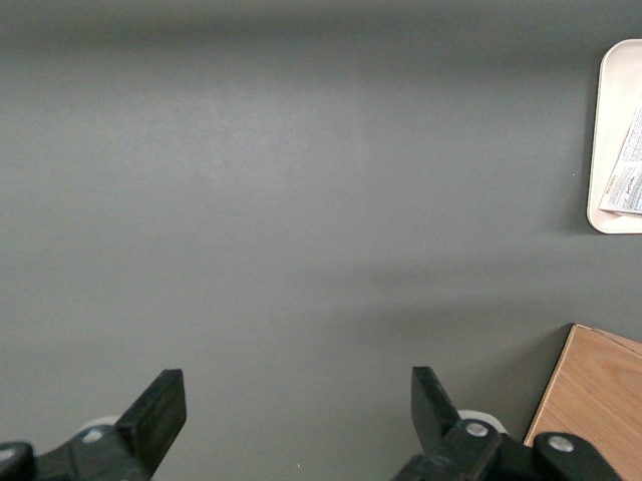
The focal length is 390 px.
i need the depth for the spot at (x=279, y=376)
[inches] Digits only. 24
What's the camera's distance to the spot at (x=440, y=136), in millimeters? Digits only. 549
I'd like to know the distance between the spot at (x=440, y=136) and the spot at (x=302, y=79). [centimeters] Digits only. 21
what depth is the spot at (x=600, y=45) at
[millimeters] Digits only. 528
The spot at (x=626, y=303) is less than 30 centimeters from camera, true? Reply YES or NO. NO
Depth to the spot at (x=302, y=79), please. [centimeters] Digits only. 54
